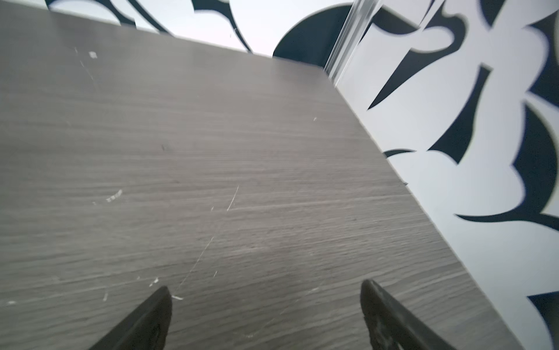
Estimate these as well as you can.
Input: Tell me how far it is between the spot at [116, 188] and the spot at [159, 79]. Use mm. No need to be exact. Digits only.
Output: 163
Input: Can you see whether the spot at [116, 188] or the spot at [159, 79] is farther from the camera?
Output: spot at [159, 79]
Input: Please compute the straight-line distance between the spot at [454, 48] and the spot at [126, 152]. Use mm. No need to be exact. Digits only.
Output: 435
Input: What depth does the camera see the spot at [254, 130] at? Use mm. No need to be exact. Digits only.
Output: 244
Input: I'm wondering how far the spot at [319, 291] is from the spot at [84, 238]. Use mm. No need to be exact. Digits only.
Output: 169
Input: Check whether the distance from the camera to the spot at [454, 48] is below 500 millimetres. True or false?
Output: True.
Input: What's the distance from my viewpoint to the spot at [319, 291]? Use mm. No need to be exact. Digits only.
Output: 149
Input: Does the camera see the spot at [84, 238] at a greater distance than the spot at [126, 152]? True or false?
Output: False.
